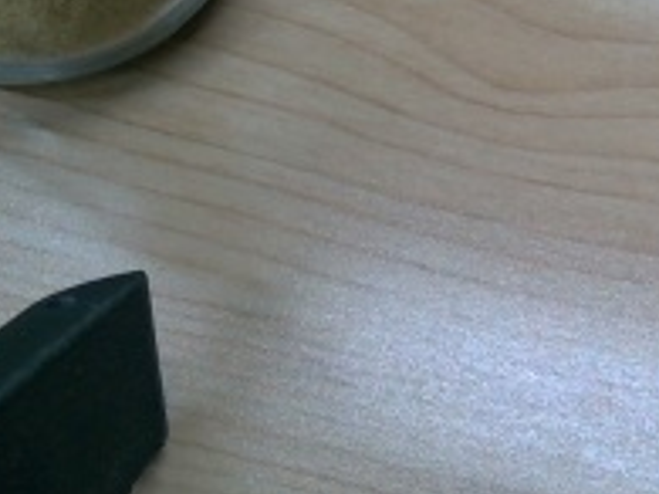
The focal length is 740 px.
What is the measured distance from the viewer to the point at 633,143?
5.91 inches

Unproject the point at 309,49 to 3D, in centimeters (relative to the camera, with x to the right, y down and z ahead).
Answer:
(-0.4, -4.5, 17.2)

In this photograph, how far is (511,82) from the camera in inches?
6.32

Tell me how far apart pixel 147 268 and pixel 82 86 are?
48 mm

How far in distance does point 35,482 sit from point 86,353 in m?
0.014

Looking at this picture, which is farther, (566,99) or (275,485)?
(566,99)

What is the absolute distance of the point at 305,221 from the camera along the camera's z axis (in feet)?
0.501

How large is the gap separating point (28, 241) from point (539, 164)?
0.345ft

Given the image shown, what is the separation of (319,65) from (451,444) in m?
0.089

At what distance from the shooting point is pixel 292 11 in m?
0.177

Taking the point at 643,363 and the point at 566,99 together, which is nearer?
the point at 643,363

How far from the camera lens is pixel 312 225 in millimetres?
152

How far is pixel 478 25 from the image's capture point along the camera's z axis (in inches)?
6.64

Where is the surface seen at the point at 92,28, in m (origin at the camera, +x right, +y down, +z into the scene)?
(-0.046, -0.044, 0.157)

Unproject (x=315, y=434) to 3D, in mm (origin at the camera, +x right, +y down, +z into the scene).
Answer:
(-2, 34, 135)

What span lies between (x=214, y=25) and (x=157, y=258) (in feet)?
0.195

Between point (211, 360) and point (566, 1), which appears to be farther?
point (566, 1)

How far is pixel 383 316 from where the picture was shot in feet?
0.466

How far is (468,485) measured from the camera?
4.99 inches

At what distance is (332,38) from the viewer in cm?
17.2

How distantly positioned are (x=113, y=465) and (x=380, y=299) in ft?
0.212
